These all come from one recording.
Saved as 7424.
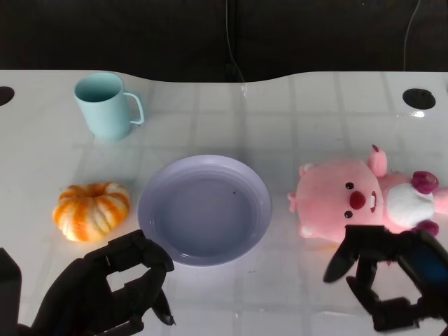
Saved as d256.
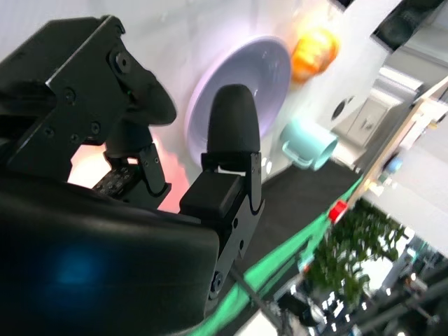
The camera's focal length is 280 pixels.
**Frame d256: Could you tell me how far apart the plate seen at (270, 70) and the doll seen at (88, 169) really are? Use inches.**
10.7in

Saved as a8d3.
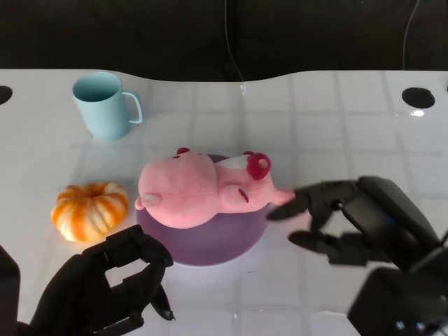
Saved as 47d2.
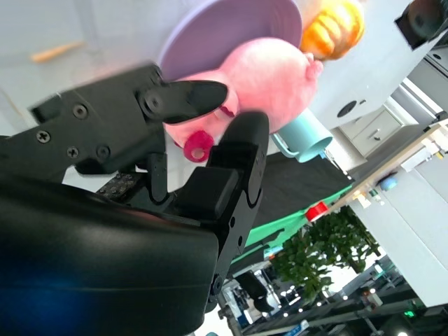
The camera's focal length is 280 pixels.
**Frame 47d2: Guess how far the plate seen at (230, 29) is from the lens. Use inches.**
11.8in

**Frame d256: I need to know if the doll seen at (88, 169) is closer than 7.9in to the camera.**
no

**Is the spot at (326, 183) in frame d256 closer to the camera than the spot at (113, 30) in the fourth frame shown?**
no

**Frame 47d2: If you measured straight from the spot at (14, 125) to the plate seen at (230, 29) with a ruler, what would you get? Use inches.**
9.4in

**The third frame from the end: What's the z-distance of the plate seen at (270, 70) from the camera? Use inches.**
15.4in

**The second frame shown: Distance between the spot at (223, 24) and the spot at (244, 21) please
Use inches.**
1.4in

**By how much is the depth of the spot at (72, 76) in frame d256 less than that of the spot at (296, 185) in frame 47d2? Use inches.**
38.2in

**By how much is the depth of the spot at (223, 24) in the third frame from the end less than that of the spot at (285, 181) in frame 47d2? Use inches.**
28.8in

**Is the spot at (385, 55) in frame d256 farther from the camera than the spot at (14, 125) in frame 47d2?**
yes

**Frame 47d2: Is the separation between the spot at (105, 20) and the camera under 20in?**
yes

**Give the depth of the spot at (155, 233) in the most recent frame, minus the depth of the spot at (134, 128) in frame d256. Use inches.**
-1.9in

